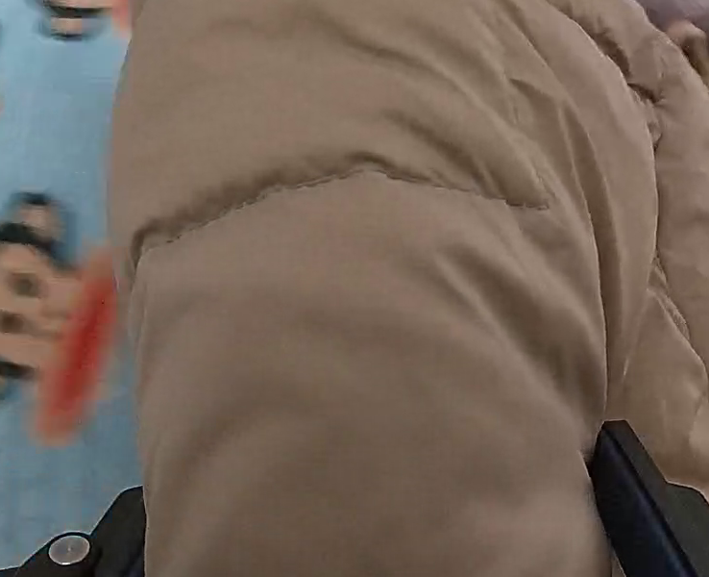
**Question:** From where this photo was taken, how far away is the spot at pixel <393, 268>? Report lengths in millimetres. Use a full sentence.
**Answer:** Measured from the camera, the spot at pixel <393, 268> is 93 millimetres away.

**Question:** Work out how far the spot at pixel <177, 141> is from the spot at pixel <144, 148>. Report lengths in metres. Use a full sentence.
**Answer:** Measured point to point, the spot at pixel <177, 141> and the spot at pixel <144, 148> are 0.010 metres apart.

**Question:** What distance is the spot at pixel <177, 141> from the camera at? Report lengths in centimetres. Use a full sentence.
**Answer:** Looking through the camera, the spot at pixel <177, 141> is about 11.1 centimetres away.

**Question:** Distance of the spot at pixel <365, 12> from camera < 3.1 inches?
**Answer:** no

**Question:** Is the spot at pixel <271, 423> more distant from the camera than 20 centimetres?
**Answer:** no

